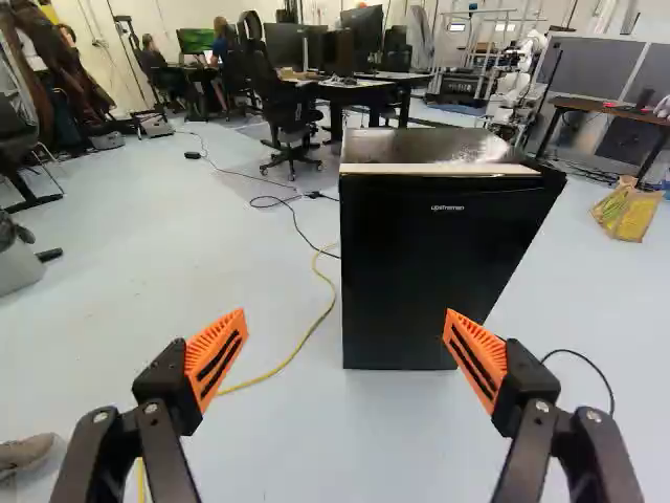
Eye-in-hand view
1. Depth difference? the surface at (492, 228) vs. the surface at (491, 343). [m] No need to be exact.
~0.43 meters
2. Along the camera's viewing axis, how much farther is the surface at (137, 211) than the surface at (88, 377)? [m] No need to be exact.
~1.05 meters
3. Relative to the camera, is the surface at (224, 417) farther off than the surface at (330, 133)?
No
4. Distance from camera to the surface at (268, 17): does it exceed 11 meters?
No
5. Length of the straight line joining the surface at (224, 417) and the surface at (88, 377)? [m] No need to be exact.
~0.62 meters
